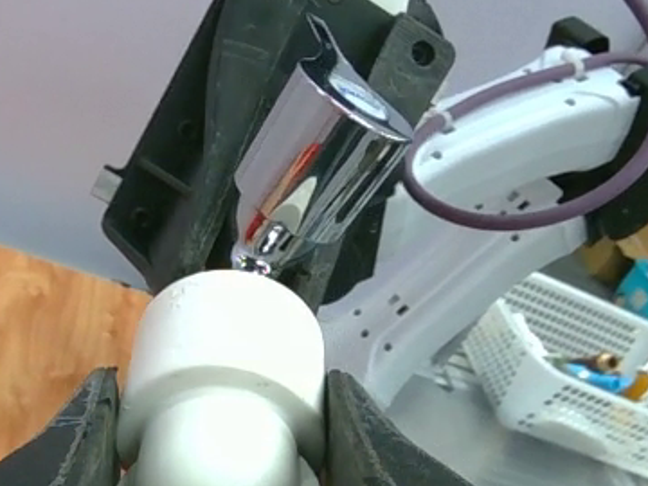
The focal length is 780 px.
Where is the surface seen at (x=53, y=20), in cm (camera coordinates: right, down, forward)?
(-24.3, -19.9, 68.4)

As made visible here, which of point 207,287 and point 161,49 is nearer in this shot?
point 207,287

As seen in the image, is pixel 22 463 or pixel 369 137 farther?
pixel 369 137

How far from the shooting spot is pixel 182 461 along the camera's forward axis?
0.375 ft

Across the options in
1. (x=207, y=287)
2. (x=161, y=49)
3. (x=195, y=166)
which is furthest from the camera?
(x=161, y=49)

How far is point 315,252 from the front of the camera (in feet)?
0.574

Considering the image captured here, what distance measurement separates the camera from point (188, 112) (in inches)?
9.04

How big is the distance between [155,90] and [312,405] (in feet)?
2.128

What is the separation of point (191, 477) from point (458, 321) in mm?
436

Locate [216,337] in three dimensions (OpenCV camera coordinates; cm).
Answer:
(-1.8, 1.6, 12.7)

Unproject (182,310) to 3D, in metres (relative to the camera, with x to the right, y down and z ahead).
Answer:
(-0.025, 0.012, 0.133)

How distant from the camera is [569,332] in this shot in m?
1.093

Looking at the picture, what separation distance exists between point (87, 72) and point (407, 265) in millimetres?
378

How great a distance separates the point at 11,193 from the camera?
29.98 inches

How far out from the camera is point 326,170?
16.3 centimetres

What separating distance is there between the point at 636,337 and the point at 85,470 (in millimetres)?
1115

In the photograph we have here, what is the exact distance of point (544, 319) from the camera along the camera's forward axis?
3.539ft

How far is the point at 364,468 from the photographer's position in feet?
0.319

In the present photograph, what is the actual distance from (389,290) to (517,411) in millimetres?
430

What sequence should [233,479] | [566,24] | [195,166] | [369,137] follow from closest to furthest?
[233,479] < [369,137] < [195,166] < [566,24]

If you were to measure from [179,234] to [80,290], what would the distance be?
0.580m

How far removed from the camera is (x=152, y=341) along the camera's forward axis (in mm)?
131

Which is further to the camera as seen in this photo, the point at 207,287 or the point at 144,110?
the point at 144,110
